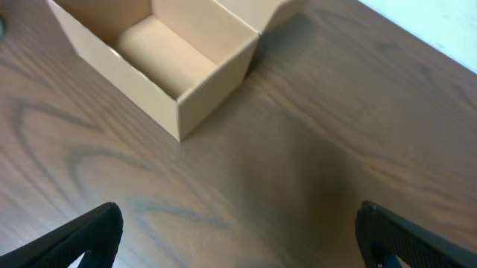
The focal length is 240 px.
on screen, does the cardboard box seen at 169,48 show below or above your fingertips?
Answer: Above
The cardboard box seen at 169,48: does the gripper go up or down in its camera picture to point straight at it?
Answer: Up
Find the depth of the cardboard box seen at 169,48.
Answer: Approx. 0.372 meters
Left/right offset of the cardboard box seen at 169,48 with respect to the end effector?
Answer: 0.105 meters left
